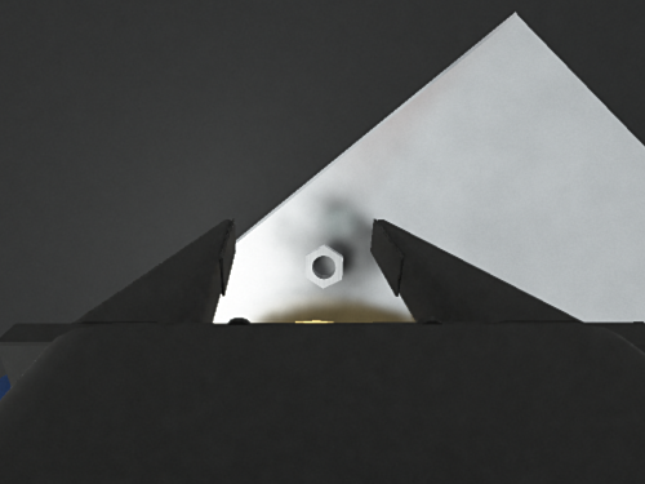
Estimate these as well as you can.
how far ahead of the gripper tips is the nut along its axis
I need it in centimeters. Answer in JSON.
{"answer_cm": 3.7}
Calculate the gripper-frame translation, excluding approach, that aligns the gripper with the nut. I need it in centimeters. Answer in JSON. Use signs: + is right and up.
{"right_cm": 1.5, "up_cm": -4.2}
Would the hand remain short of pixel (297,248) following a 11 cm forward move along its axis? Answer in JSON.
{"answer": false}
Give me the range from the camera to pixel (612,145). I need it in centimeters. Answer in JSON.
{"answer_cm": 16.3}
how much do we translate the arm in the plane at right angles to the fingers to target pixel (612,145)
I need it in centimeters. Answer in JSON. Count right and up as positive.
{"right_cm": 15.4, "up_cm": 2.7}
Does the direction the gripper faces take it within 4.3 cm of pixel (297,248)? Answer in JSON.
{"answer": true}
